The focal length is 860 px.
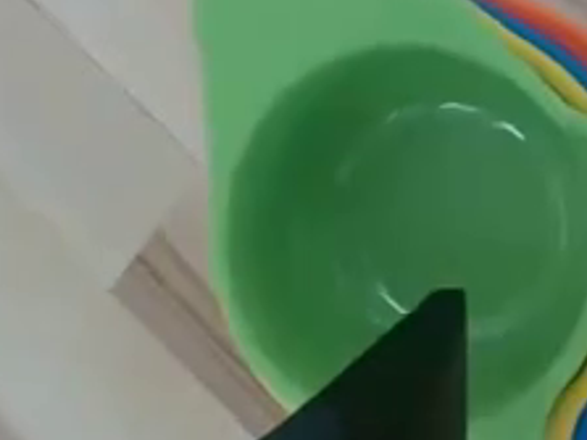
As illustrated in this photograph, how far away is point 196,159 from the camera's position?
0.23m

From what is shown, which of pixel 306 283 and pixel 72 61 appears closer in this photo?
pixel 306 283

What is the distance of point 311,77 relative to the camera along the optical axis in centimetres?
13.5

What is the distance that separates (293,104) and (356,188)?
18mm

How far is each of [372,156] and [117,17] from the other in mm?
117

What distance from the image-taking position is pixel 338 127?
0.14 m

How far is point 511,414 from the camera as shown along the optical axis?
0.12 m

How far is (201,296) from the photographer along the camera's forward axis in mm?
230

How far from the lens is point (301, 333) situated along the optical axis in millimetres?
142

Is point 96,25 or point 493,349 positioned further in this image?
point 96,25

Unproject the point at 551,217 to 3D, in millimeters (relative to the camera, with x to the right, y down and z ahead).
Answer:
(41, 0, 130)

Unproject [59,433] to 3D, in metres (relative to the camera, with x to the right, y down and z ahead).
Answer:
(-0.062, 0.059, 0.256)

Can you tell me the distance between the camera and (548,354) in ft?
0.41

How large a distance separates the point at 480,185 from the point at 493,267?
0.044ft

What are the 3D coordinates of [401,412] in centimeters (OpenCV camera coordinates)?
(0.9, 1.6, 7.1)

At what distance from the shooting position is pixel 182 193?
9.06 inches

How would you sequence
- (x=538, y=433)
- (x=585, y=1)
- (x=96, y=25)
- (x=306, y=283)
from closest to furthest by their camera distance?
1. (x=538, y=433)
2. (x=306, y=283)
3. (x=585, y=1)
4. (x=96, y=25)

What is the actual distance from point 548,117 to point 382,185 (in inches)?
1.26

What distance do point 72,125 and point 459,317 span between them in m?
0.17

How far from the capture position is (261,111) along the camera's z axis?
13.7cm

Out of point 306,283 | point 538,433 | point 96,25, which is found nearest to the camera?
point 538,433

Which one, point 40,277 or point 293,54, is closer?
point 293,54
